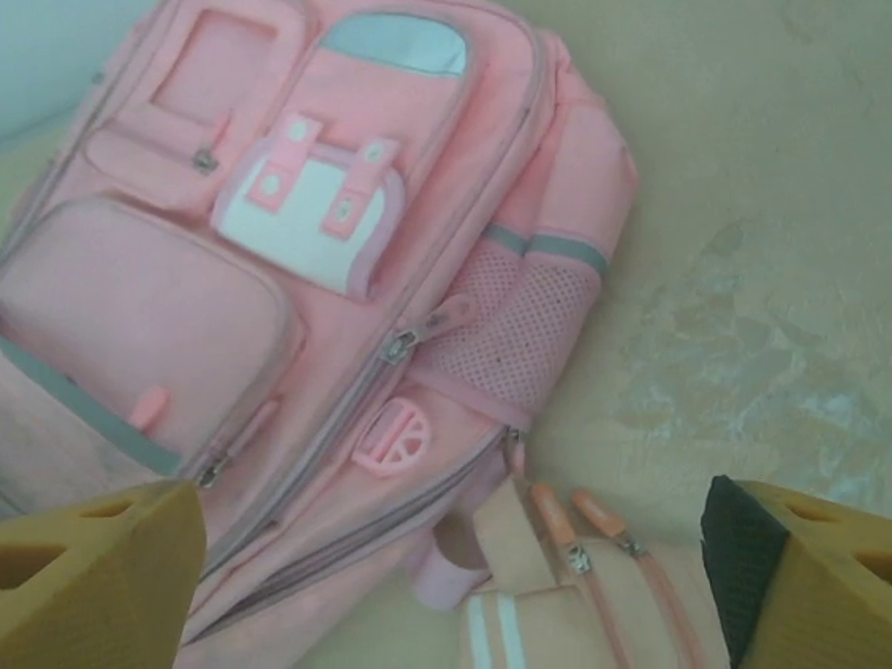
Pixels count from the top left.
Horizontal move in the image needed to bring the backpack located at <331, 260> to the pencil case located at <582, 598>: right.
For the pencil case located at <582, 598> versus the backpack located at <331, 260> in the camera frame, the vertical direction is down.
